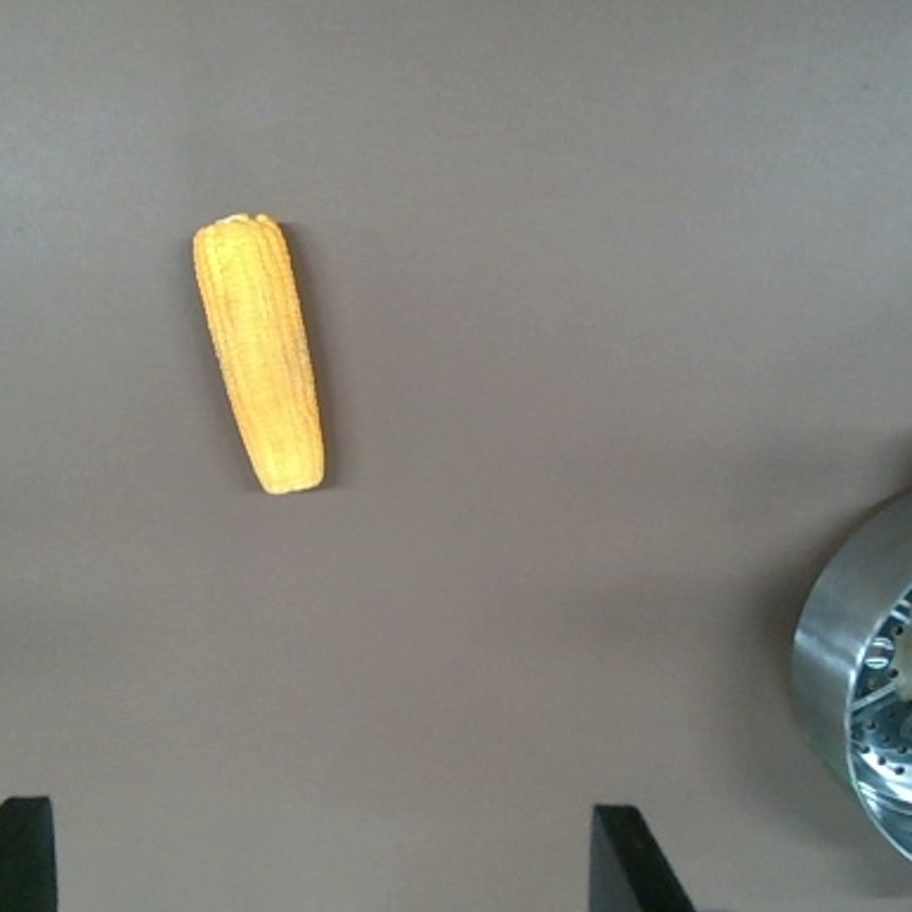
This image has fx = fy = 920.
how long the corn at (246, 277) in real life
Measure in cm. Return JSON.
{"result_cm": 15.2}
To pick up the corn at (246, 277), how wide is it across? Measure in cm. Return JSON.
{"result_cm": 4.8}
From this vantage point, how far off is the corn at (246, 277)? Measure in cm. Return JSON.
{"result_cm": 48.5}
